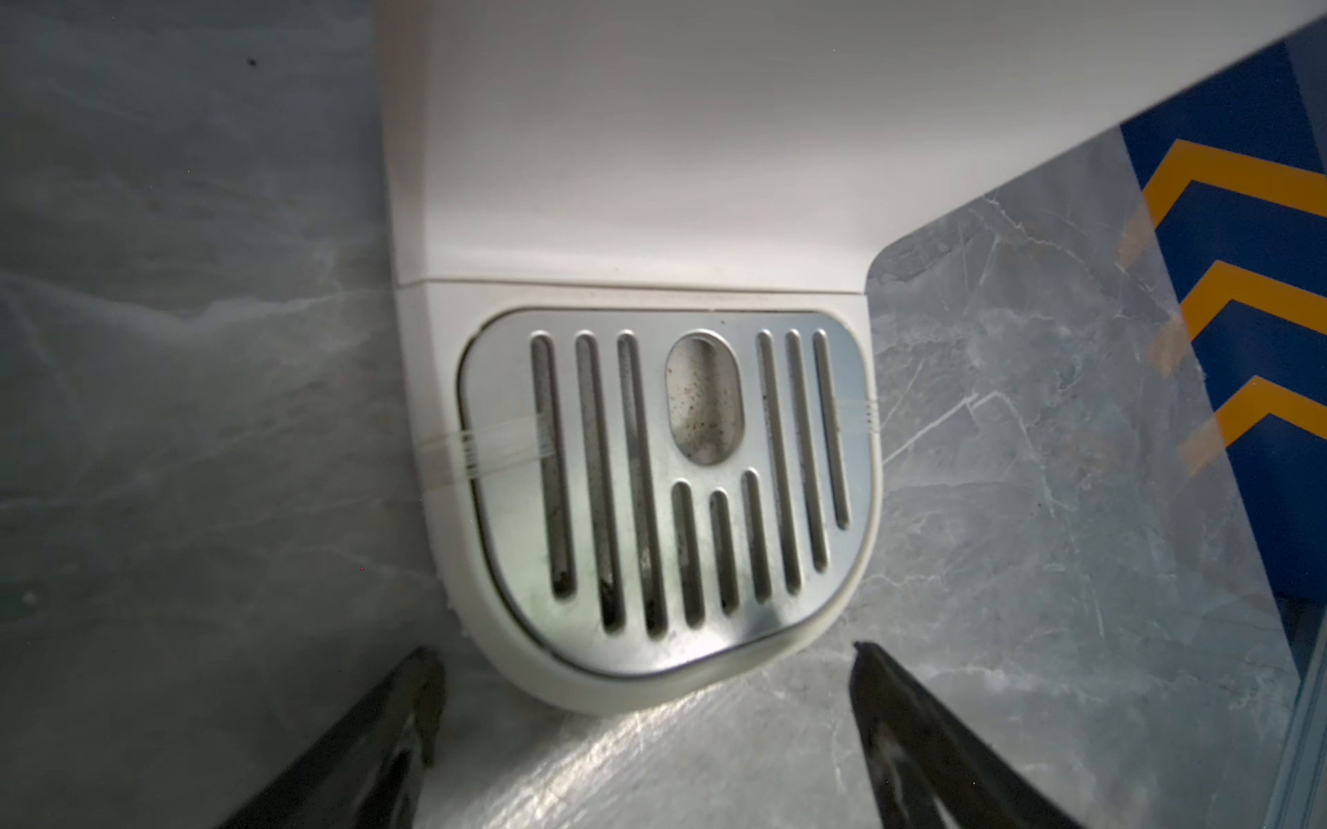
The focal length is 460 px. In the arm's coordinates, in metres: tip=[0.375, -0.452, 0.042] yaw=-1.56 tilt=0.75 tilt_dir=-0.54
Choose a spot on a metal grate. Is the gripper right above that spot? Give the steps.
Metal grate: pixel (667, 489)
Spot straight below the gripper: (650, 669)
Offset right in the image ≈ 0.001 m
Offset up in the image ≈ 0.035 m
Image right, in the arm's axes = (cos(yaw), sin(yaw)) = (cos(-1.56), sin(-1.56)) = (0.011, -1.000)
Image up, in the arm's axes = (-sin(yaw), cos(yaw)) = (1.000, 0.011)
Move = offset right × image right + offset up × image up = 0.001 × (0.011, -1.000) + 0.035 × (1.000, 0.011) = (0.035, -0.001) m
New position = tip + move = (0.375, -0.452) + (0.035, -0.001) = (0.410, -0.453) m
Length of the move = √(0.035² + (-0.001)²) = 0.035 m
Lined up (within 0.02 m)? 0.035 ≥ 0.02, so no
